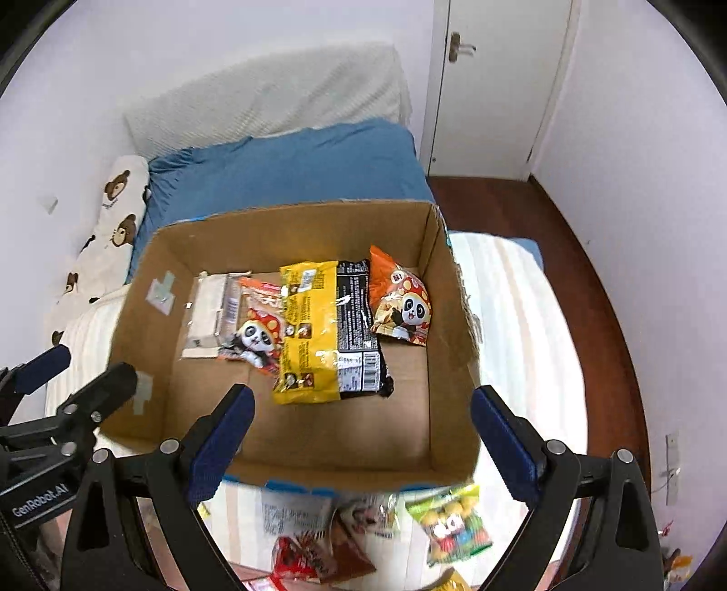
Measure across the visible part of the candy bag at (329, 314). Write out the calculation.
Actual size ≈ 16.0 cm
Edges: (327, 261), (333, 400)
Apparent size = √((333 − 327)² + (400 − 261)²) = 139 px
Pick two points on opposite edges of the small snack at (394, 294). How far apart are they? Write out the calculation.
Actual size ≈ 6.4 cm
Edges: (369, 294), (428, 296)
Apparent size = √((428 − 369)² + (296 − 294)²) = 59 px
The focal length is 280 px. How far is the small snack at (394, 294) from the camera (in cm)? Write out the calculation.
Distance = focal length × actual size / apparent size = 280 × 6.4 / 59 = 30.4 cm
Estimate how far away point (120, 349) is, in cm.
23.3
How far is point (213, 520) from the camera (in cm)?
23.6
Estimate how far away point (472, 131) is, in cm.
162.0
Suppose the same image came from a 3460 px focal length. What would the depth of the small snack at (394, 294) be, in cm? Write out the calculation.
Distance = focal length × actual size / apparent size = 3460 × 6.4 / 59 = 375.3 cm
